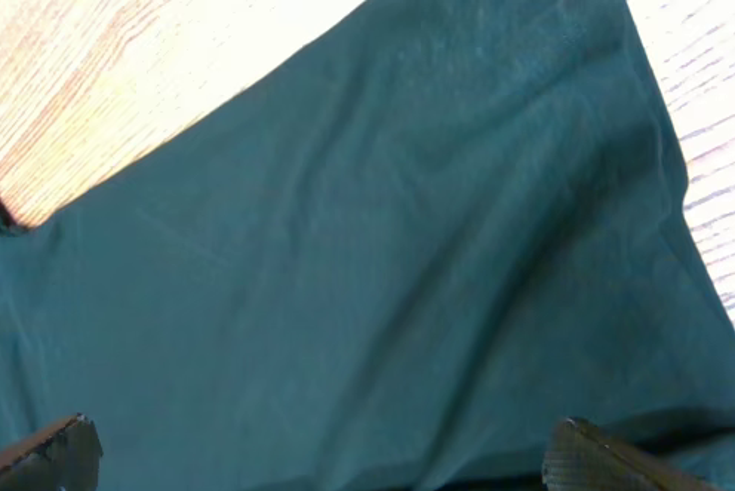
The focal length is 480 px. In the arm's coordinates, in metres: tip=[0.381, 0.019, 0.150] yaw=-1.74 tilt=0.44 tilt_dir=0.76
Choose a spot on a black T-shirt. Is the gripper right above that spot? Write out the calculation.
Black T-shirt: at (383, 276)
Where the gripper would land: (434, 284)
Gap right in the image ≈ -0.026 m
Gap up in the image ≈ 0.002 m
Image right, in the arm's axes = (cos(yaw), sin(yaw)) = (cos(-1.74), sin(-1.74)) = (-0.168, -0.986)
Image up, in the arm's axes = (-sin(yaw), cos(yaw)) = (0.986, -0.168)
Move = gap right × image right + gap up × image up = -0.026 × (-0.168, -0.986) + 0.002 × (0.986, -0.168) = (0.006, 0.025) m
New position = tip + move = (0.381, 0.019) + (0.006, 0.025) = (0.387, 0.044) m
Distance to move = √(0.006² + 0.025²) = 0.026 m
Lined up (within 0.02 m)? 0.026 ≥ 0.02, so no
